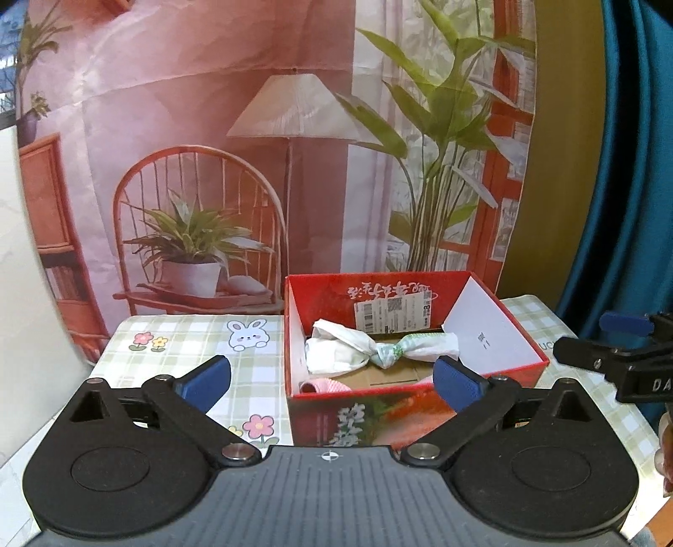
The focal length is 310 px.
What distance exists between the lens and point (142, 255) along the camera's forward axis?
0.653 meters

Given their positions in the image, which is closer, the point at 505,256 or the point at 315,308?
the point at 315,308

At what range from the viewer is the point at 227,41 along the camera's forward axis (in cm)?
43.5

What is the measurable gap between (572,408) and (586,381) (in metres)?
0.559

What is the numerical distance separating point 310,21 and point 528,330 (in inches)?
29.52

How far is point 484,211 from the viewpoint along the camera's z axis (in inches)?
24.31

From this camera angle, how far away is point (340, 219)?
62.8 cm

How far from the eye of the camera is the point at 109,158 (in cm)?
53.1

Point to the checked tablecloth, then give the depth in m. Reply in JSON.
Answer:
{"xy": [189, 336], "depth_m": 0.533}

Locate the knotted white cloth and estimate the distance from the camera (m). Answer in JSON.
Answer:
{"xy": [378, 349], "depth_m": 0.474}

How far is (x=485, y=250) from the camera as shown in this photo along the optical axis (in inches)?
26.11

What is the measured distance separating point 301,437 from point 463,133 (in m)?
0.595

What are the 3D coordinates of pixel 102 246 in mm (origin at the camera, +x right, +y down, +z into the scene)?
(-576, -91, 635)

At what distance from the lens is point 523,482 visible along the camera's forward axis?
4.3cm

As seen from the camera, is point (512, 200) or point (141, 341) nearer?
point (141, 341)

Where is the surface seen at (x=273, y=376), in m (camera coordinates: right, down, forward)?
(-0.088, 0.145, 0.466)

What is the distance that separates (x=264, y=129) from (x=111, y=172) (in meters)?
0.373

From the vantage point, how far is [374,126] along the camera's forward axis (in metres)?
0.533

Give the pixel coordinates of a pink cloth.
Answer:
(326,386)

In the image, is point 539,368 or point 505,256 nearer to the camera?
point 539,368
